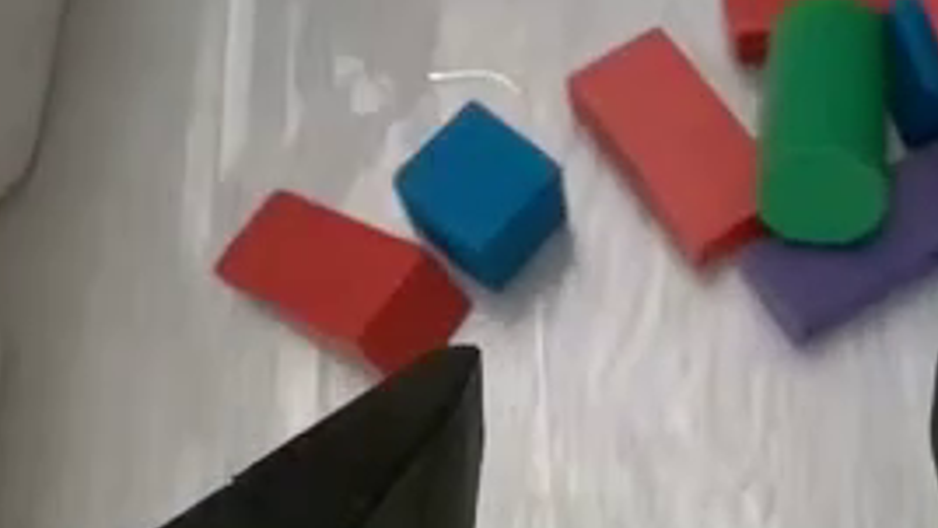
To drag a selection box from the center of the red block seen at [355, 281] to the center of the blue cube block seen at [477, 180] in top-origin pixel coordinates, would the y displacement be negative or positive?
negative
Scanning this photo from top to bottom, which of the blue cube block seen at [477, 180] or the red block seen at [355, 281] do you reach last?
the red block
